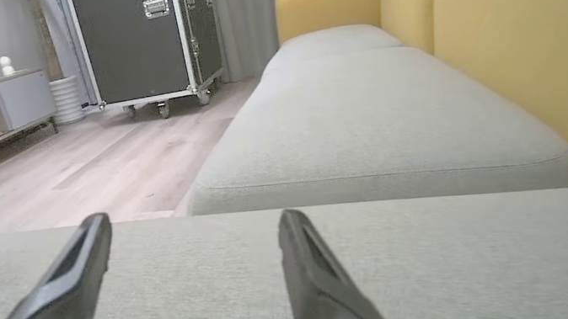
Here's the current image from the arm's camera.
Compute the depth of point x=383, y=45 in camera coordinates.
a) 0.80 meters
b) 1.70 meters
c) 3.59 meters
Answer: b
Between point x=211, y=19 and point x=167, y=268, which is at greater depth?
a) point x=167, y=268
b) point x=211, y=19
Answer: b
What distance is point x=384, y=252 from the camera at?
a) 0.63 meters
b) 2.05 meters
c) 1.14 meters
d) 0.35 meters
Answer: d
